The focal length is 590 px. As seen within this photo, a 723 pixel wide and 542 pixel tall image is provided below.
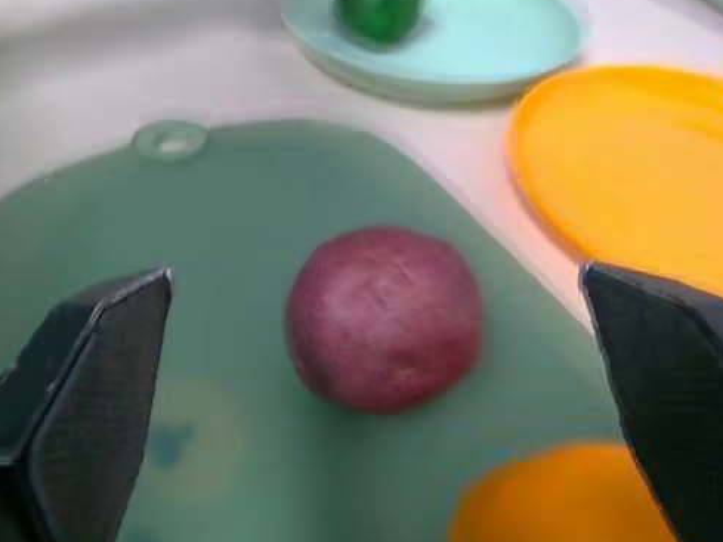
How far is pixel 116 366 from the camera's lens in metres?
0.073

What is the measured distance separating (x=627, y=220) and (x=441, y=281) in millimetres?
152

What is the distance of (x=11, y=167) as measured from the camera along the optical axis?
0.265 m

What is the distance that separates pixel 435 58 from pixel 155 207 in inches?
8.42

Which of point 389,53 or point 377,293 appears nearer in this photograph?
point 377,293

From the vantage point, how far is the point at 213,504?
0.172 m

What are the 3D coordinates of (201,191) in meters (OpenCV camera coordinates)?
(-0.074, -0.037, 0.266)

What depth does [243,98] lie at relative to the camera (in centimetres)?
32.5

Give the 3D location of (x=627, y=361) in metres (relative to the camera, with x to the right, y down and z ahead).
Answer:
(0.040, 0.013, 0.090)

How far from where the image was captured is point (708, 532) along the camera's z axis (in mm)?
73

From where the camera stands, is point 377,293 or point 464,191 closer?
point 377,293

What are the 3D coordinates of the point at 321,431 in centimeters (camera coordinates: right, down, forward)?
(-1.3, 5.2, 19.2)

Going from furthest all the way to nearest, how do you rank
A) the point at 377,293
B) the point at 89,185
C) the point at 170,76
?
1. the point at 170,76
2. the point at 89,185
3. the point at 377,293

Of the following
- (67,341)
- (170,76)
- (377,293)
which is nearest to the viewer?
(67,341)

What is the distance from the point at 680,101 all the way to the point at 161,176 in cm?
30.0

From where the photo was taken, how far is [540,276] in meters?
0.256

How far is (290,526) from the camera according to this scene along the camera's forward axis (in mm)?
170

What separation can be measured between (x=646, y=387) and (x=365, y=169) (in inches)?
8.66

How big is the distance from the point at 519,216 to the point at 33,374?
250 mm

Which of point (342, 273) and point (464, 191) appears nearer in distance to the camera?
point (342, 273)

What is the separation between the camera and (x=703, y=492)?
2.91 inches

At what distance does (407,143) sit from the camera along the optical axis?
1.026ft

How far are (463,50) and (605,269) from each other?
1.055 ft
